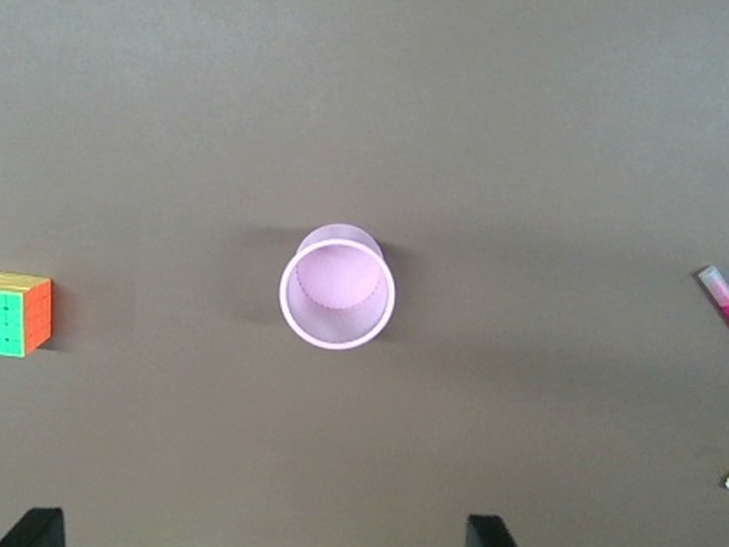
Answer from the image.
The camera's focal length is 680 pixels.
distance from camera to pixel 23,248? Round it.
From where the picture was taken, pixel 23,248 is about 61 centimeters away.
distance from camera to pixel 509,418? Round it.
From where the picture was taken, pixel 509,418 is about 66 centimeters away.
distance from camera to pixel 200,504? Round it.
From where the picture was taken, pixel 200,504 is about 67 centimeters away.
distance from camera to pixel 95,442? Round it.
From where the picture was taken, pixel 95,442 is about 66 centimeters away.
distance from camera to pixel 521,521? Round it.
From where the picture was taken, pixel 521,521 is about 68 centimeters away.
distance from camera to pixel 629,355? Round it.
From where the picture was taken, pixel 629,355 is about 65 centimeters away.
